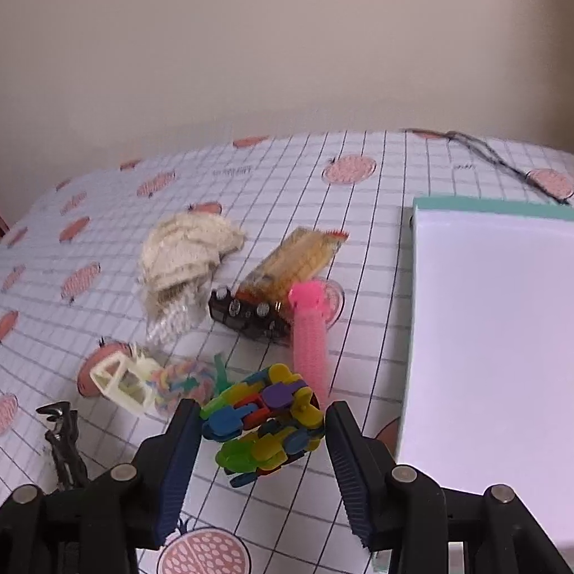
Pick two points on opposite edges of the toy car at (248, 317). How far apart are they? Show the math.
True size ≈ 2.7 cm
Edges: (243, 336), (253, 303)
Apparent size = √((253 − 243)² + (336 − 303)²) = 34 px
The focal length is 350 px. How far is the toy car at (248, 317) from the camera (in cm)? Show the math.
Depth = focal length × true size / apparent size = 350 × 2.7 / 34 = 27.8 cm
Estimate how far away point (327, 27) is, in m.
0.363
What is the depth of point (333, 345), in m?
0.252
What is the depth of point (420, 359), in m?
0.219
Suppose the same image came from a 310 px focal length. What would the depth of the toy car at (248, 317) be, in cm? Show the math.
Depth = focal length × true size / apparent size = 310 × 2.7 / 34 = 24.6 cm
